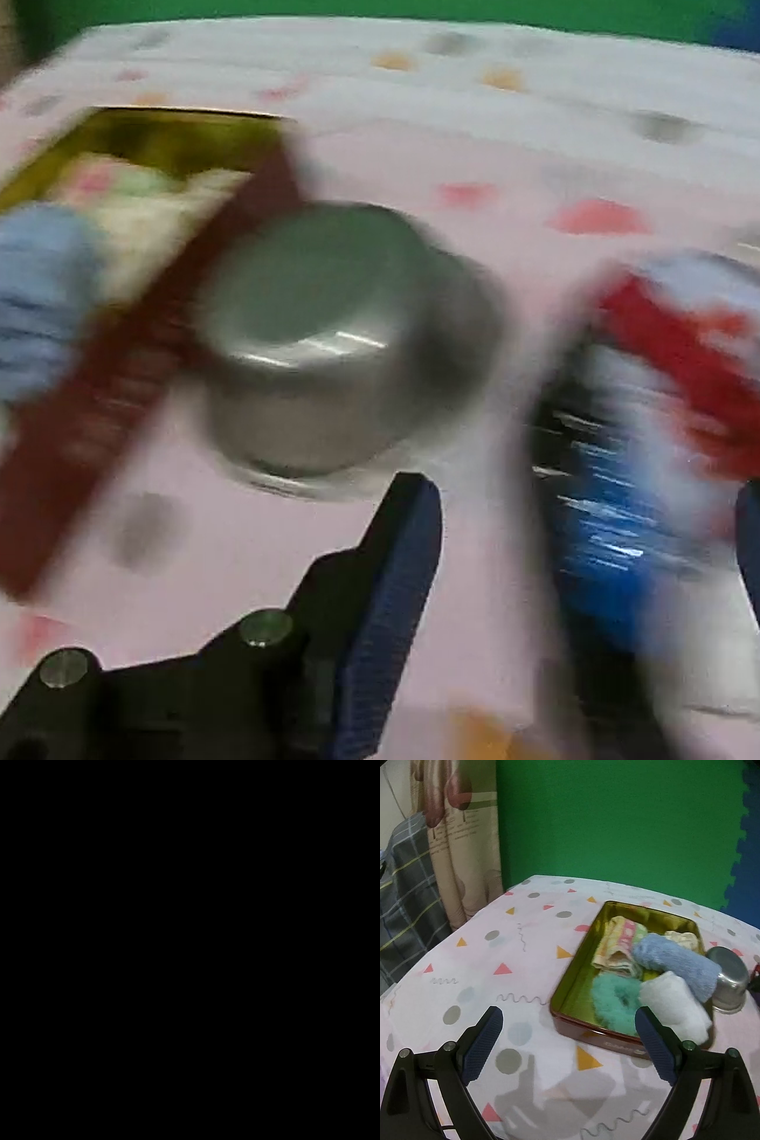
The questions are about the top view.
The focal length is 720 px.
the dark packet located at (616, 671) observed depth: 17.7 cm
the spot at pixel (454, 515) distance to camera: 22.8 cm
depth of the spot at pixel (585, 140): 33.6 cm
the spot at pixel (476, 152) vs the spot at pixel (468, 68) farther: the spot at pixel (468, 68)
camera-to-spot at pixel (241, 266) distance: 26.7 cm
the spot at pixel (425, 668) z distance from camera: 19.8 cm
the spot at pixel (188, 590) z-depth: 23.4 cm
